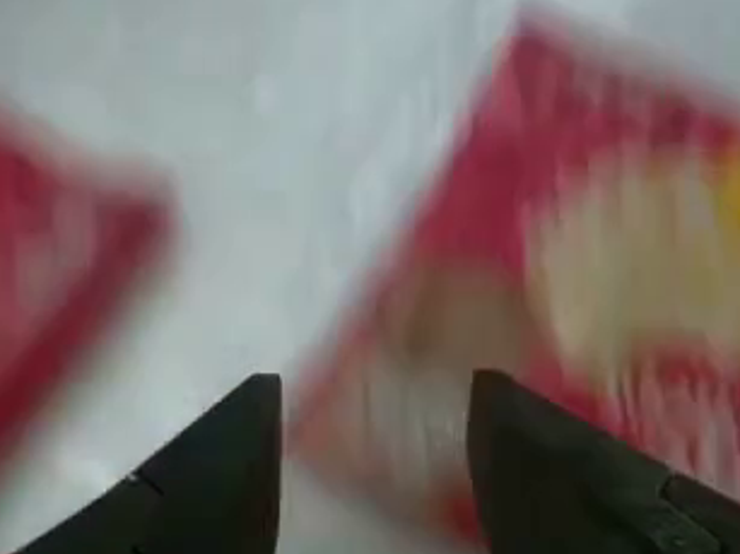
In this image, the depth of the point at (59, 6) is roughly 18 centimeters.
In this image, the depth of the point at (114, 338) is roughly 15 centimeters.
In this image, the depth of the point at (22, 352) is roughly 14 centimeters.
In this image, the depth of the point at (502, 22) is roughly 19 centimeters.
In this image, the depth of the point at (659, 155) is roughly 17 centimeters.
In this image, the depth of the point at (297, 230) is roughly 16 centimeters.
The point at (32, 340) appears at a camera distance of 14 centimeters.
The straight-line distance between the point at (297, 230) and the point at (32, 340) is 6 centimeters.
